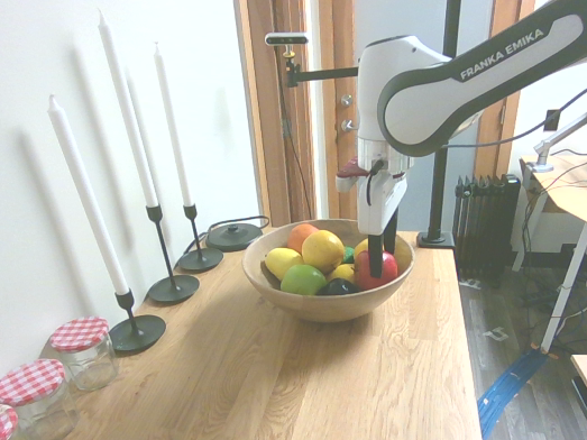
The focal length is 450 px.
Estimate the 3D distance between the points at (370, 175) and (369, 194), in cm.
2.6
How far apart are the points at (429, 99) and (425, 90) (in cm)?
1.1
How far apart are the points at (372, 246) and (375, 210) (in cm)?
8.9
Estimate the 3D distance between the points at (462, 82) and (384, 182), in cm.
18.2
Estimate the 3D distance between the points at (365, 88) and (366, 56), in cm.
3.9
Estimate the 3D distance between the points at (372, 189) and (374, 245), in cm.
11.1
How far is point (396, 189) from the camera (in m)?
0.712
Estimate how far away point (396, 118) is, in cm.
51.4
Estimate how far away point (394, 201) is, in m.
0.707
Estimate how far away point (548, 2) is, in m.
0.430
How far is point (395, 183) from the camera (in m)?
0.711
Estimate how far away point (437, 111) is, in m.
0.492
